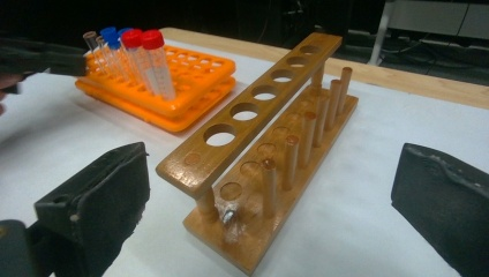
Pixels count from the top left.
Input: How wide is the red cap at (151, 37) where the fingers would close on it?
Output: 1.9 cm
